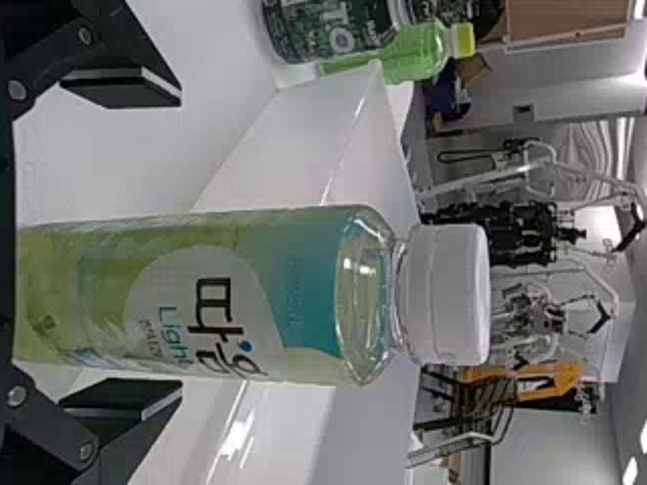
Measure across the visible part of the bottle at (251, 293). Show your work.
Physical span ≈ 4.9 cm
Endpoints: (251, 213), (251, 378)
Apparent span = 378 − 213 = 165 px
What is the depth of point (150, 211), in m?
0.234
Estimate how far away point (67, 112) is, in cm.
19.1
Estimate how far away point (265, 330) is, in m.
0.118
